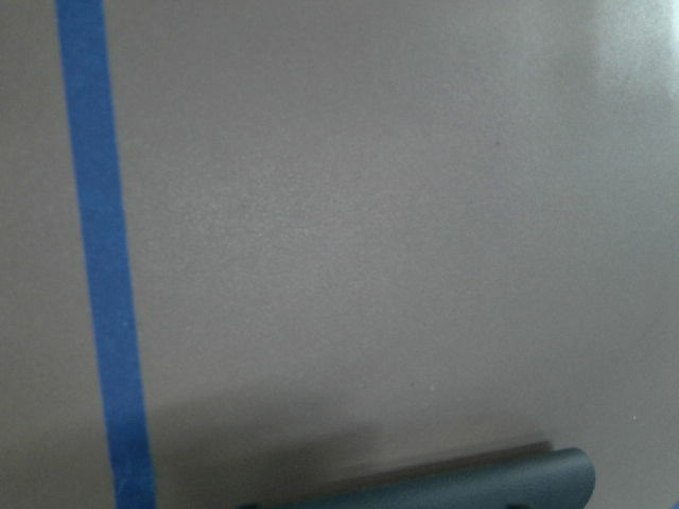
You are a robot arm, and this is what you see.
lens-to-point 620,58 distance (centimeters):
24.2
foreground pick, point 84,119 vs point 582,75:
point 84,119
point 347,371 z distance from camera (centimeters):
17.4
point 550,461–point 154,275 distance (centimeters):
19.1
